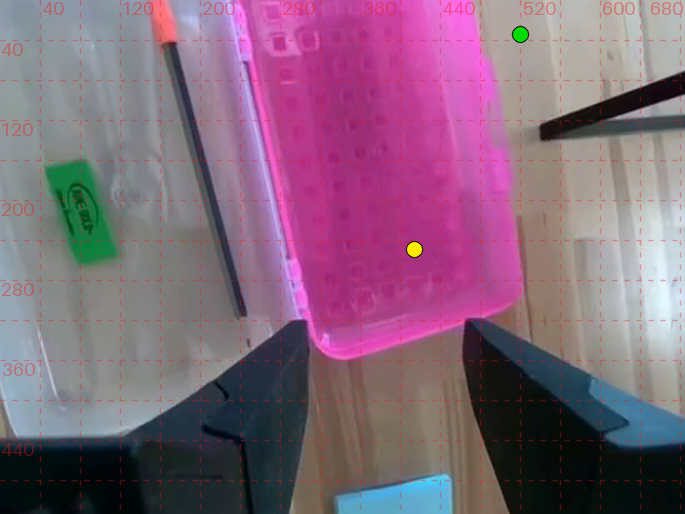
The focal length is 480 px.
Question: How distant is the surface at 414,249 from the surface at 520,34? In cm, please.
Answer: 16.9cm

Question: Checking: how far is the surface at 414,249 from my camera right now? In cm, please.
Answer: 29.5cm

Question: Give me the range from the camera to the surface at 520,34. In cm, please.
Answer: 32.2cm

